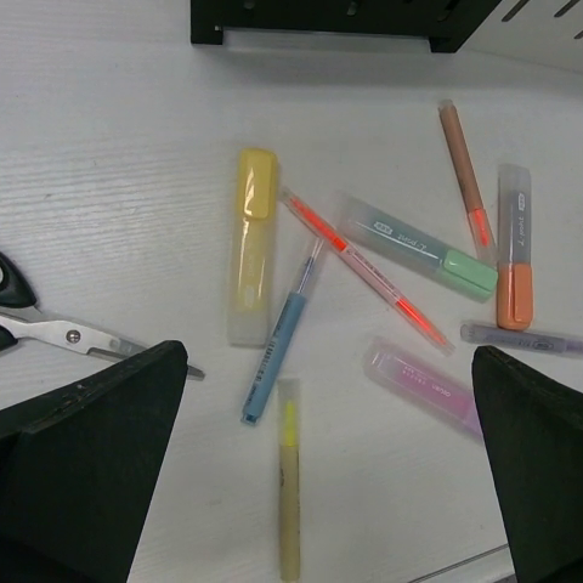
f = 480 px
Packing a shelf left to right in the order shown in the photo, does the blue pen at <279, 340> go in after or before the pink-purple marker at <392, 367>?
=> Before
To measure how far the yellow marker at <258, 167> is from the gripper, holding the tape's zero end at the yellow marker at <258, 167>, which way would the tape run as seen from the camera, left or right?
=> Right
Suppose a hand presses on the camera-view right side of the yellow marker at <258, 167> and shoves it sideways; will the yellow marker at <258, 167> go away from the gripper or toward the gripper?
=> Away from the gripper
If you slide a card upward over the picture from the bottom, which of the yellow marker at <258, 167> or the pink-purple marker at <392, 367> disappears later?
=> The yellow marker
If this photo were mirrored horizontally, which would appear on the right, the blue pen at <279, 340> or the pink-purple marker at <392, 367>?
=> The blue pen
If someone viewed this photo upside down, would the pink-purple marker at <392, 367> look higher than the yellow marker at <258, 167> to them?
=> Yes
